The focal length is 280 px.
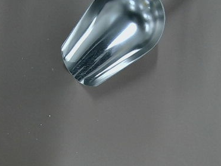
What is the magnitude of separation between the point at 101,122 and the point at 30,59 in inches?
5.05

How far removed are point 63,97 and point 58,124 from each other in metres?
0.037

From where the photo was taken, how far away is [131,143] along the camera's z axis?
36.9 cm

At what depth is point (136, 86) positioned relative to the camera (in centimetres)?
37.9

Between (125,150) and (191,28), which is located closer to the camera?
(125,150)

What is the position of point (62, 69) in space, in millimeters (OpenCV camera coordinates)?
(-66, -18, 381)

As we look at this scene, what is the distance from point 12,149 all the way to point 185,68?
10.21 inches

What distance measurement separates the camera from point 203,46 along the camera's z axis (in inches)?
15.32

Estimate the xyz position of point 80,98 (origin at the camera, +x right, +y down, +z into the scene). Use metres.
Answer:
(-0.041, 0.022, 0.376)

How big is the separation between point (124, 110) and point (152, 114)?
40 mm

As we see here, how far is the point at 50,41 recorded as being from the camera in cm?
38.6

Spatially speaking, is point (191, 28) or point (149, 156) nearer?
point (149, 156)

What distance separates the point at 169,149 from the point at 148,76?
10.5cm

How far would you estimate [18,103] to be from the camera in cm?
37.4

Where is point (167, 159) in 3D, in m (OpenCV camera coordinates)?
(0.077, 0.103, 0.367)

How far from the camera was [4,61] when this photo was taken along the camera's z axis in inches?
14.99

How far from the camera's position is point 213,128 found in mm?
374

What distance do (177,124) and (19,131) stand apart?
215 mm

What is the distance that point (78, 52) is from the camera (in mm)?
366

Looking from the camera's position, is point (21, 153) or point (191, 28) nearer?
point (21, 153)

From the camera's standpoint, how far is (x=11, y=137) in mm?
367
